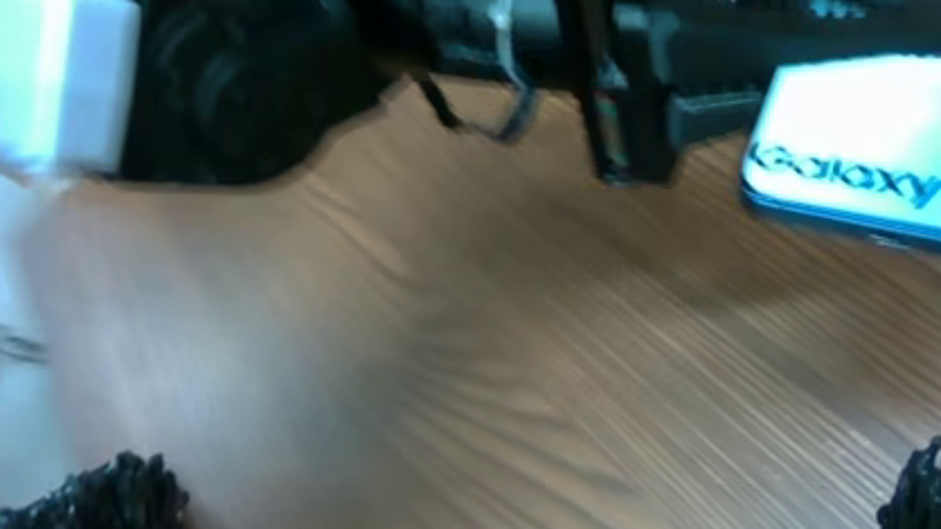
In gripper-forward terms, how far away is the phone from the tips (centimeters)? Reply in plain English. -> 9.1 cm.
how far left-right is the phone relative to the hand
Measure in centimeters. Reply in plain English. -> Just about 9.1 cm right.
